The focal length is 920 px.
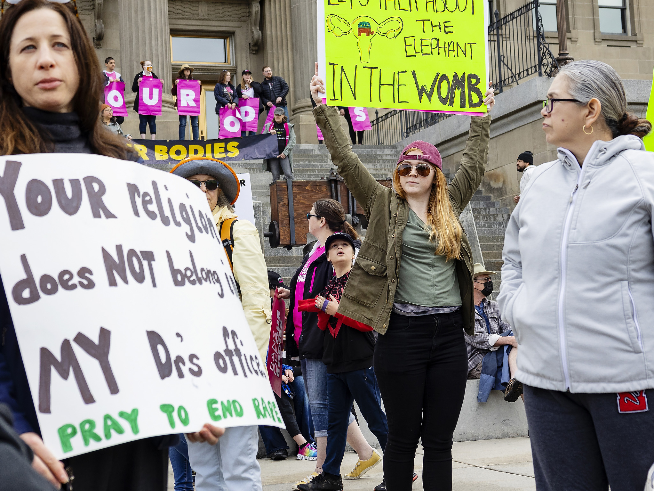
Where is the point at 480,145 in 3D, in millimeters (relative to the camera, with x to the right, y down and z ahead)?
(807, -528, 4822)

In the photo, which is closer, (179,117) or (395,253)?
(395,253)

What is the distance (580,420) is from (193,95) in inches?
718

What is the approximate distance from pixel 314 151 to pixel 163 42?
209 inches

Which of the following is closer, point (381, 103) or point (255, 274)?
point (255, 274)

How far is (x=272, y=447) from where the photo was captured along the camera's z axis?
818 cm

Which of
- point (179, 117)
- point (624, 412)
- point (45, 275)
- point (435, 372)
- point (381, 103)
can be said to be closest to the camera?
point (45, 275)

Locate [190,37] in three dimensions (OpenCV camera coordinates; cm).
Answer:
(-404, -614, 2732)

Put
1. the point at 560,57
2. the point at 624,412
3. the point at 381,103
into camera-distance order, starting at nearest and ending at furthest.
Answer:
the point at 624,412
the point at 381,103
the point at 560,57

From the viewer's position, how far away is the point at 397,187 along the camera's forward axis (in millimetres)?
4646

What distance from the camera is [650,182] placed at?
9.07ft

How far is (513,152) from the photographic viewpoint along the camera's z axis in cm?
1617

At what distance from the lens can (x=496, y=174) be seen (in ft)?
56.0

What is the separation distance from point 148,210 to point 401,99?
4.09m

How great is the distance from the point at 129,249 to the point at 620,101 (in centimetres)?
175

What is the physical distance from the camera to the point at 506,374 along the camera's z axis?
8.52m

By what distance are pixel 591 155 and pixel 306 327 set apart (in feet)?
13.3

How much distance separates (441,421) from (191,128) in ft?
65.7

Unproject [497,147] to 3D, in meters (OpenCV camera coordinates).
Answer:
(3.13, -1.79, 16.80)

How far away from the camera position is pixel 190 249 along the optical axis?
2427 millimetres

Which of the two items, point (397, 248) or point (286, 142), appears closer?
point (397, 248)

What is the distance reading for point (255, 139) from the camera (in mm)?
16269

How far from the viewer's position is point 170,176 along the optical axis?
97.8 inches
